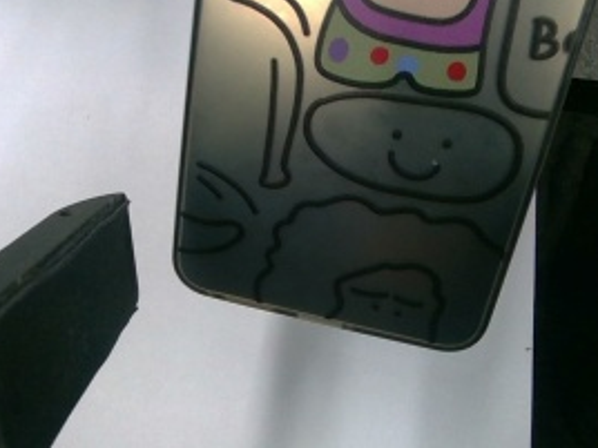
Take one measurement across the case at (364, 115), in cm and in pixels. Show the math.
Physical size ≈ 7.6 cm
Edges: (189, 99), (546, 133)
Size in pixels = √((546 - 189)² + (133 - 99)²) = 359 px
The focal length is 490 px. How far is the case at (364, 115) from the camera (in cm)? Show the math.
Depth = focal length · physical size / size in pixels = 490 · 7.6 / 359 = 10.4 cm
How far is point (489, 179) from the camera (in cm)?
10.3
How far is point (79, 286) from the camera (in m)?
0.069
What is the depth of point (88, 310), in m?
0.072
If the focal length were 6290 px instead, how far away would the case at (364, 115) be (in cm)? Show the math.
Depth = focal length · physical size / size in pixels = 6290 · 7.6 / 359 = 133.2 cm
